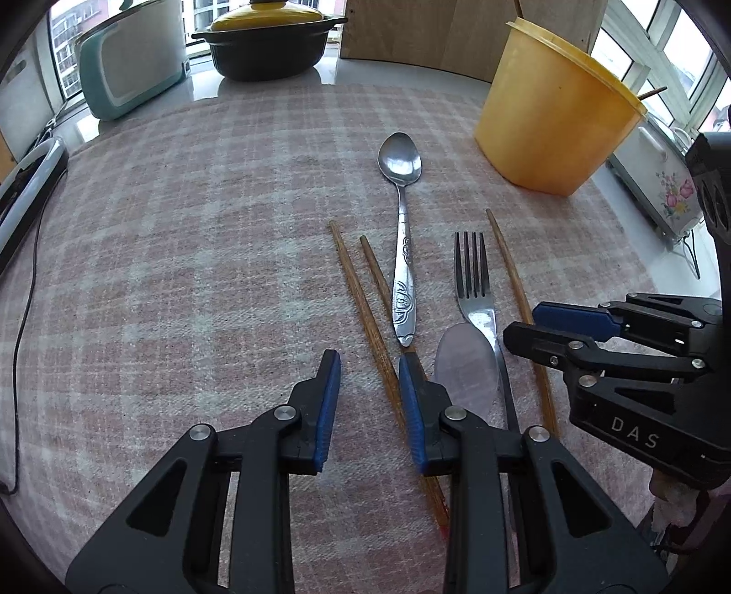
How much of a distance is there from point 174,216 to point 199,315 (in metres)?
0.078

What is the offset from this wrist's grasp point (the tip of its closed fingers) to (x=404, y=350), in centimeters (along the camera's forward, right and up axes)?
(0.5, 1.9, 0.4)

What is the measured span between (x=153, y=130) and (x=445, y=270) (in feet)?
1.002

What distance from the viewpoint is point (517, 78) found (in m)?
0.153

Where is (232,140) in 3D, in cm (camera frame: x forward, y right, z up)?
(19.0, -11.1, 12.2)

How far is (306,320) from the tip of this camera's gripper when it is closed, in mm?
35

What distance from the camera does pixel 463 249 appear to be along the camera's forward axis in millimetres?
169

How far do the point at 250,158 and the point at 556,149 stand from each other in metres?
0.245

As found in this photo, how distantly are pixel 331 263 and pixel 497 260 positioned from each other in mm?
109

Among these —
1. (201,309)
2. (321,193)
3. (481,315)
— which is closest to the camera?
(201,309)

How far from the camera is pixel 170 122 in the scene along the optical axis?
19.9cm

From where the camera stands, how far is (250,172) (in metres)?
0.175

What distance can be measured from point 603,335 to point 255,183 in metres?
0.234

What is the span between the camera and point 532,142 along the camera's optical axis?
6.93 inches

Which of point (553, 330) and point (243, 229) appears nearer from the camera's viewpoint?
point (553, 330)

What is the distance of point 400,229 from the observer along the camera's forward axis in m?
0.161

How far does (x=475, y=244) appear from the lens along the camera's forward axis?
169 millimetres

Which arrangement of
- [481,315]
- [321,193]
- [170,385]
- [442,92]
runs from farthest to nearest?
[442,92]
[321,193]
[481,315]
[170,385]

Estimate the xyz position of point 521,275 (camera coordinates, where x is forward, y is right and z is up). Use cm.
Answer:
(17.1, 10.6, 0.9)

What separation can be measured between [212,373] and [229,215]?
0.096m

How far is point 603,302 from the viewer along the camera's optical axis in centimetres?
17.7

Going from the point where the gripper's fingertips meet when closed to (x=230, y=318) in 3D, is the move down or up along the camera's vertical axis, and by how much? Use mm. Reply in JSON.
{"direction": "up", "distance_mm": 20}

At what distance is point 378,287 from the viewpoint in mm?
150

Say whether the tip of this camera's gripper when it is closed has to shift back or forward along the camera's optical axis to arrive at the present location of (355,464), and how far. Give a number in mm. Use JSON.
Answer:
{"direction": "back", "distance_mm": 23}

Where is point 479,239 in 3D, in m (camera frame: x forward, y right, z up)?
(0.175, 0.075, 0.032)

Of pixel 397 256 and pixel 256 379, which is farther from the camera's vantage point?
pixel 397 256

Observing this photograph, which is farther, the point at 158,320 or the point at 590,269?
the point at 590,269
